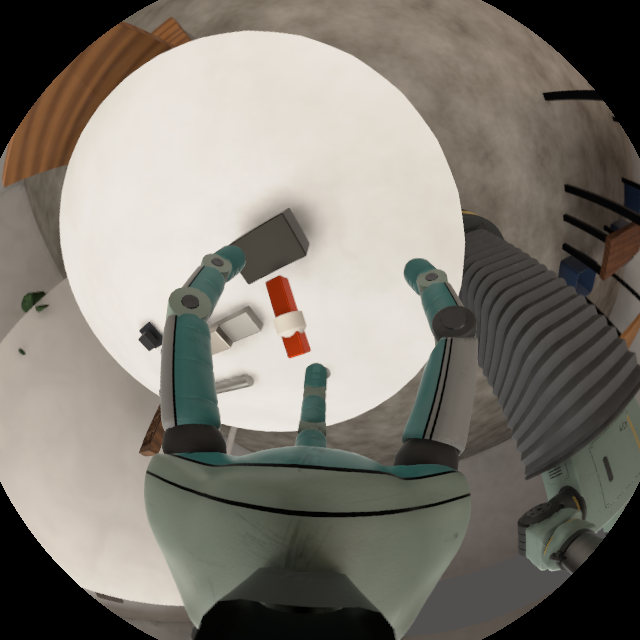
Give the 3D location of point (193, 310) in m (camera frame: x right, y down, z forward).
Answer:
(-0.046, -0.003, 0.069)

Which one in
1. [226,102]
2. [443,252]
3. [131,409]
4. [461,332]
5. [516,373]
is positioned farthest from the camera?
[131,409]

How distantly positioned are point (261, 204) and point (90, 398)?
4.346 feet

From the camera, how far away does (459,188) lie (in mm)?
792

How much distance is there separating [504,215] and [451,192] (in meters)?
1.120

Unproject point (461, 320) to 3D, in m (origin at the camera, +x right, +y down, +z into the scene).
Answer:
(0.051, 0.000, 0.066)

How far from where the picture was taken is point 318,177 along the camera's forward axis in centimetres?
25.2

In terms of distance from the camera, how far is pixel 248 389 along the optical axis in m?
0.556

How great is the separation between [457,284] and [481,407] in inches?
110.51

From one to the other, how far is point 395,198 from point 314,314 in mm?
241

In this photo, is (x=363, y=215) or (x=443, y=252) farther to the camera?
(x=443, y=252)

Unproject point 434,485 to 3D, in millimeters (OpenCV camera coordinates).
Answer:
(24, 34, 31)

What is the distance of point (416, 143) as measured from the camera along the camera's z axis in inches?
8.20

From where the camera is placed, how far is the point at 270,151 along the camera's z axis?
0.228 meters

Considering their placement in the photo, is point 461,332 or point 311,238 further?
point 311,238

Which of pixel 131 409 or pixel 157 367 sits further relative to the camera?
pixel 131 409

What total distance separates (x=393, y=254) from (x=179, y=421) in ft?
1.111

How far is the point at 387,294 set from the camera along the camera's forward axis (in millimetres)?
362

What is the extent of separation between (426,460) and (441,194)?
342mm

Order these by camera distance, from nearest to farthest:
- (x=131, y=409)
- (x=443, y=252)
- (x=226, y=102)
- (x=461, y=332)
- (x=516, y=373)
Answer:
(x=461, y=332), (x=226, y=102), (x=443, y=252), (x=516, y=373), (x=131, y=409)

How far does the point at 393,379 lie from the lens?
0.505 metres

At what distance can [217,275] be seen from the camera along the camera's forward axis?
0.090m

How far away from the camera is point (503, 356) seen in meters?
0.422
